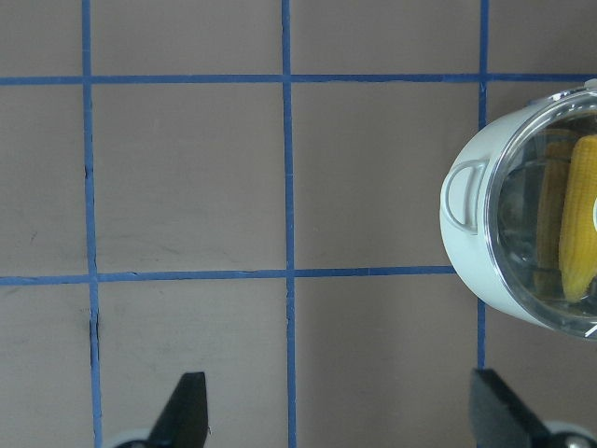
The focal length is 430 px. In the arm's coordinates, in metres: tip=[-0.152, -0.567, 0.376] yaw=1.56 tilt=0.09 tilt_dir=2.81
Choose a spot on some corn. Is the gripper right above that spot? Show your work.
Corn: pixel (579, 233)
Going straight down, the gripper lands at: (302, 265)
Gap right in the image: about 0.293 m
Gap up in the image: about 0.040 m
Image right, in the arm's axes = (cos(yaw), sin(yaw)) = (cos(1.56), sin(1.56)) = (0.011, 1.000)
Image up, in the arm's axes = (-sin(yaw), cos(yaw)) = (-1.000, 0.011)
Move = gap right * image right + gap up * image up = 0.293 * (0.011, 1.000) + 0.040 * (-1.000, 0.011) = (-0.037, 0.293) m
Goal = tip + move = (-0.152, -0.567) + (-0.037, 0.293) = (-0.189, -0.274) m
Length of the move = sqrt((-0.037)^2 + 0.293^2) = 0.295 m
Lined up (within 0.02 m)? 0.295 >= 0.02, so no
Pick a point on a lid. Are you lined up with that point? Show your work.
Lid: pixel (542, 198)
Going straight down, the gripper lands at: (302, 265)
Gap right in the image: about 0.281 m
Gap up in the image: about 0.080 m
Image right, in the arm's axes = (cos(yaw), sin(yaw)) = (cos(1.56), sin(1.56)) = (0.011, 1.000)
Image up, in the arm's axes = (-sin(yaw), cos(yaw)) = (-1.000, 0.011)
Move = gap right * image right + gap up * image up = 0.281 * (0.011, 1.000) + 0.080 * (-1.000, 0.011) = (-0.077, 0.282) m
Goal = tip + move = (-0.152, -0.567) + (-0.077, 0.282) = (-0.229, -0.285) m
Length of the move = sqrt((-0.077)^2 + 0.282^2) = 0.292 m
Lined up (within 0.02 m)? 0.292 >= 0.02, so no
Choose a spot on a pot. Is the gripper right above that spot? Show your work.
Pot: pixel (492, 247)
Going straight down, the gripper lands at: (302, 265)
Gap right in the image: about 0.174 m
Gap up in the image: about 0.030 m
Image right, in the arm's axes = (cos(yaw), sin(yaw)) = (cos(1.56), sin(1.56)) = (0.011, 1.000)
Image up, in the arm's axes = (-sin(yaw), cos(yaw)) = (-1.000, 0.011)
Move = gap right * image right + gap up * image up = 0.174 * (0.011, 1.000) + 0.030 * (-1.000, 0.011) = (-0.028, 0.174) m
Goal = tip + move = (-0.152, -0.567) + (-0.028, 0.174) = (-0.180, -0.393) m
Length of the move = sqrt((-0.028)^2 + 0.174^2) = 0.176 m
Lined up (within 0.02 m)? 0.176 >= 0.02, so no
